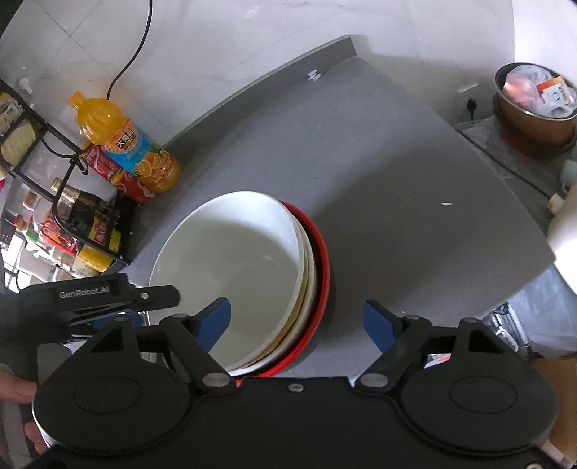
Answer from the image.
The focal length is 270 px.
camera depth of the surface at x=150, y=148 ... 0.441 m
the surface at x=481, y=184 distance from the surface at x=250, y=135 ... 0.389 m
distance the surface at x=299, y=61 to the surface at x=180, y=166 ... 0.336 m
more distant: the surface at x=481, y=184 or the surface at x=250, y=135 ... the surface at x=250, y=135
